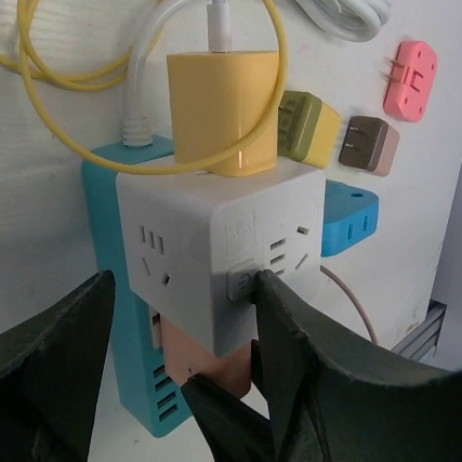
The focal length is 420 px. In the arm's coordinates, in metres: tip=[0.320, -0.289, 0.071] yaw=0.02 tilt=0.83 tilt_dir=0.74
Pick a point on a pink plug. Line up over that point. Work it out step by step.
Pink plug: at (414, 66)
Spot straight below the gripper: (183, 275)
Error right in the picture ≈ 0.295 m
Error up in the picture ≈ 0.068 m
Picture right, in the arm's axes = (cos(yaw), sin(yaw)) = (cos(0.02), sin(0.02)) = (1.000, 0.020)
Picture up, in the arm's axes = (-sin(yaw), cos(yaw)) = (-0.020, 1.000)
Move = error right × picture right + error up × picture up = 0.295 × (1.000, 0.020) + 0.068 × (-0.020, 1.000) = (0.294, 0.074) m
Goal = tip + move = (0.320, -0.289) + (0.294, 0.074) = (0.614, -0.215) m
Length of the move = √(0.294² + 0.074²) = 0.303 m
Lined up to begin with (within 0.02 m)? 0.303 ≥ 0.02, so no
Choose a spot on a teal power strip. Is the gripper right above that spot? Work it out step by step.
Teal power strip: at (150, 396)
Spot straight below the gripper: (183, 275)
Error right in the picture ≈ 0.004 m
Error up in the picture ≈ -0.081 m
Picture right, in the arm's axes = (cos(yaw), sin(yaw)) = (cos(0.02), sin(0.02)) = (1.000, 0.020)
Picture up, in the arm's axes = (-sin(yaw), cos(yaw)) = (-0.020, 1.000)
Move = error right × picture right + error up × picture up = 0.004 × (1.000, 0.020) + (-0.081) × (-0.020, 1.000) = (0.006, -0.081) m
Goal = tip + move = (0.320, -0.289) + (0.006, -0.081) = (0.326, -0.370) m
Length of the move = √(0.006² + (-0.081)²) = 0.081 m
Lined up (within 0.02 m)? 0.081 ≥ 0.02, so no
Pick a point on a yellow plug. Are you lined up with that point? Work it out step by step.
Yellow plug: at (309, 123)
Spot straight below the gripper: (183, 275)
Error right in the picture ≈ 0.131 m
Error up in the picture ≈ 0.036 m
Picture right, in the arm's axes = (cos(yaw), sin(yaw)) = (cos(0.02), sin(0.02)) = (1.000, 0.020)
Picture up, in the arm's axes = (-sin(yaw), cos(yaw)) = (-0.020, 1.000)
Move = error right × picture right + error up × picture up = 0.131 × (1.000, 0.020) + 0.036 × (-0.020, 1.000) = (0.130, 0.039) m
Goal = tip + move = (0.320, -0.289) + (0.130, 0.039) = (0.450, -0.250) m
Length of the move = √(0.130² + 0.039²) = 0.136 m
Lined up (within 0.02 m)? 0.136 ≥ 0.02, so no
